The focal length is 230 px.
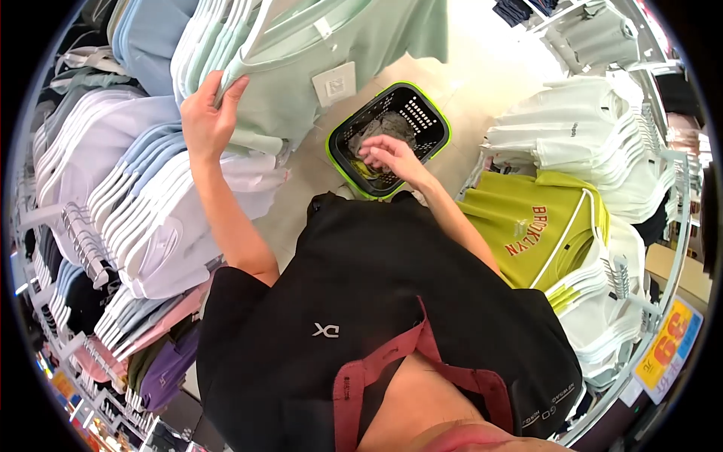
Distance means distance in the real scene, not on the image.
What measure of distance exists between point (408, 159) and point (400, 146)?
29 mm

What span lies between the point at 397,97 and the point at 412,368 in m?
1.350

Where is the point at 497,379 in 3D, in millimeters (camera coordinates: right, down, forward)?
(99, 119, 124)

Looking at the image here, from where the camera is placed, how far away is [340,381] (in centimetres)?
12.7

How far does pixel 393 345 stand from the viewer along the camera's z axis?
6.61 inches

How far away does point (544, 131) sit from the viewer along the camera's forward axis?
712 millimetres

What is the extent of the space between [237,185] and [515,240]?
2.836 ft

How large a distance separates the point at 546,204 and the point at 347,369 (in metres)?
0.825

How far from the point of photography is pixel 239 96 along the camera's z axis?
19.9 centimetres

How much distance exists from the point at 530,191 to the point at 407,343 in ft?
2.779

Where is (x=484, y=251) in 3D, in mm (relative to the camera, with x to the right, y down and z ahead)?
(223, 56, 396)

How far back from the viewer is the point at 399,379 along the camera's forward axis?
0.530 ft

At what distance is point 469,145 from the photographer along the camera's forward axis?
57.83 inches

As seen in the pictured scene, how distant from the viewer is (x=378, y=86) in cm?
151.5

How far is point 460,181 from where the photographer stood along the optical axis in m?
1.509

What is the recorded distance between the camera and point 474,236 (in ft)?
1.331

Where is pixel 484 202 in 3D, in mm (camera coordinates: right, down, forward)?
(518, -86, 919)
